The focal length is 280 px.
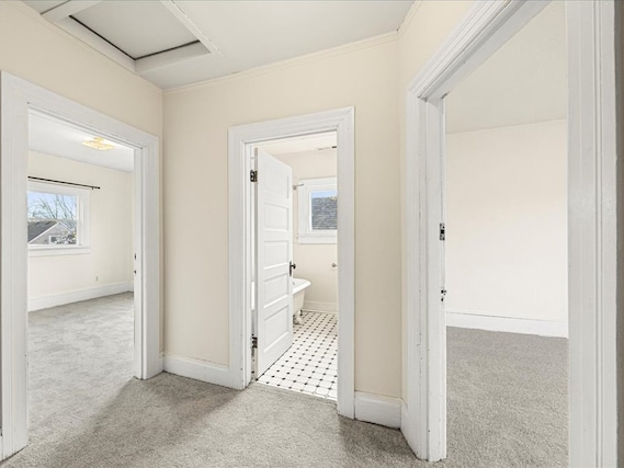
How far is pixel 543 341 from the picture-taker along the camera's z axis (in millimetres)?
3193

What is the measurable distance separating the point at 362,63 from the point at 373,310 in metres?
1.61

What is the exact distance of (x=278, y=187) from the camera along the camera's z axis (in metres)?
2.71

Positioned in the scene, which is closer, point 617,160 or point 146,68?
point 617,160

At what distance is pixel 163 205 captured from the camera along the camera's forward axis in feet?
7.73

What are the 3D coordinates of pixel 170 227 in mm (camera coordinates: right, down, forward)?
(-1221, -57, 2342)

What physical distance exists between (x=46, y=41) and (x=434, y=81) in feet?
7.25

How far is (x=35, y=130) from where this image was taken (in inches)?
136

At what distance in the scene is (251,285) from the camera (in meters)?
2.29

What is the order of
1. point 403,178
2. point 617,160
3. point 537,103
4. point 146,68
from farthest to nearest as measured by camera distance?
point 537,103
point 146,68
point 403,178
point 617,160

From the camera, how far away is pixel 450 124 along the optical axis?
11.3ft

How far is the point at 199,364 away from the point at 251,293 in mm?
713

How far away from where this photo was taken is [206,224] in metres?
2.23

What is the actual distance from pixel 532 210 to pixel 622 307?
3.63m

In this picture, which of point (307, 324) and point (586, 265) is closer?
point (586, 265)

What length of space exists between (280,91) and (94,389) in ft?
8.70

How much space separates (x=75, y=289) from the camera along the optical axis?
4853mm

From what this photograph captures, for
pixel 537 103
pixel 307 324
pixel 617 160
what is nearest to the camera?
pixel 617 160

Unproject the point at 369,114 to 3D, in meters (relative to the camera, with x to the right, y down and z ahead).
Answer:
(0.36, -0.77, 1.81)

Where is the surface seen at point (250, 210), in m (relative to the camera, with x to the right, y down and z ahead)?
(-0.50, -0.18, 2.20)

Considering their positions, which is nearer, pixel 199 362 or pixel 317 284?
pixel 199 362

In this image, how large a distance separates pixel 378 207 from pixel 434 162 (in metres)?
0.45

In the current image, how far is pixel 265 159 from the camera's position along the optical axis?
95.3 inches
